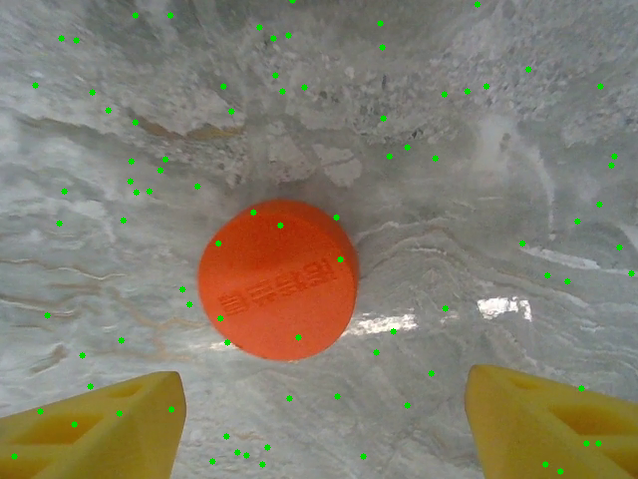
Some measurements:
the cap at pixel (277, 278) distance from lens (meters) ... 0.12
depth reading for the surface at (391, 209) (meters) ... 0.13
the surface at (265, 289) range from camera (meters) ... 0.12
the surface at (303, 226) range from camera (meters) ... 0.11
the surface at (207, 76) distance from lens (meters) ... 0.12
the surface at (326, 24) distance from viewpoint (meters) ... 0.11
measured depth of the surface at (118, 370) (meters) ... 0.16
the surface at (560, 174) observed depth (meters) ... 0.12
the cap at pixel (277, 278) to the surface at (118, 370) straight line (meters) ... 0.09
